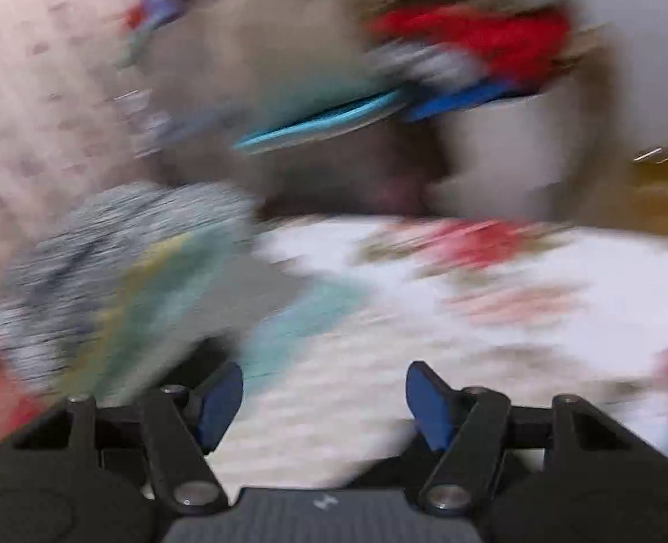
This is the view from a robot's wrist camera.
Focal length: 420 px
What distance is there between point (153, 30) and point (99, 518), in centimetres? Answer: 120.3 centimetres
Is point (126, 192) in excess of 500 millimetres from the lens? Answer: yes
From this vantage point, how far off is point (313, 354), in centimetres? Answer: 40.4 centimetres
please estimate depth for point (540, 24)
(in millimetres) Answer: 372 millimetres
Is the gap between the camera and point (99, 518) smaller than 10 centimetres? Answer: yes
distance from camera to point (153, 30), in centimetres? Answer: 93.6 centimetres
